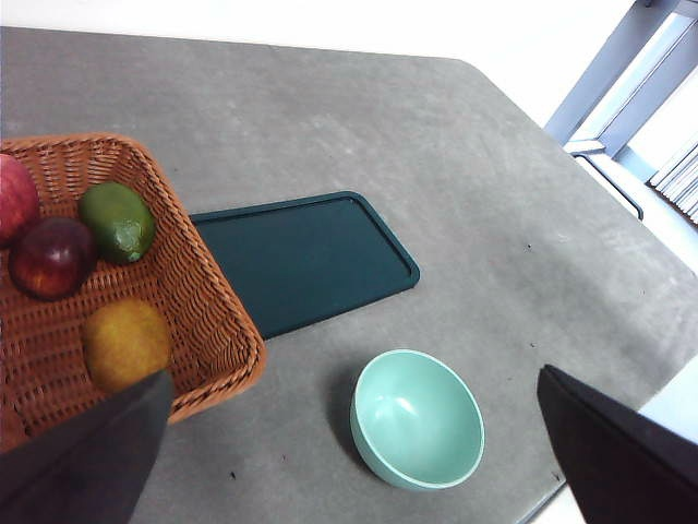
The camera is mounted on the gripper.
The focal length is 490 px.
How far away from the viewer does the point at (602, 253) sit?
83.5 cm
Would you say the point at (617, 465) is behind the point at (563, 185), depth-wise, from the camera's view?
nope
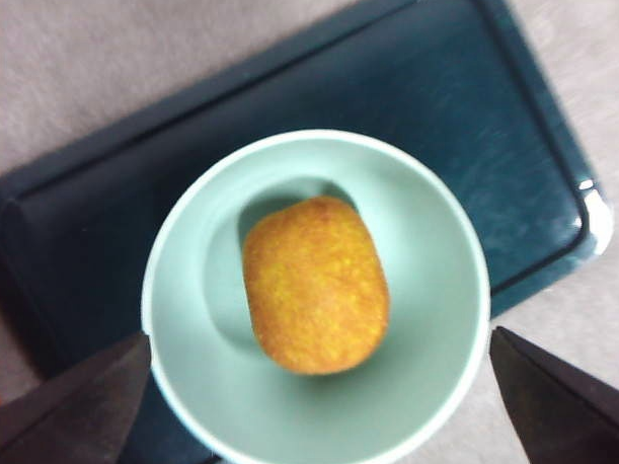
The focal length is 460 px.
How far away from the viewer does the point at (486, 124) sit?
22.9 cm
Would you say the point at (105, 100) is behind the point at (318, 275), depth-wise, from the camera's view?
yep
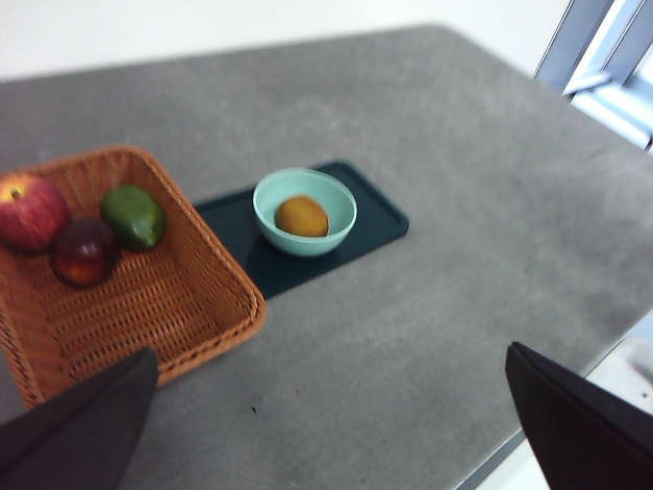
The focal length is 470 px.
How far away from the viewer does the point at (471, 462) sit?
43.2 cm
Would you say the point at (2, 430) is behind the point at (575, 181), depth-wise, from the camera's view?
nope
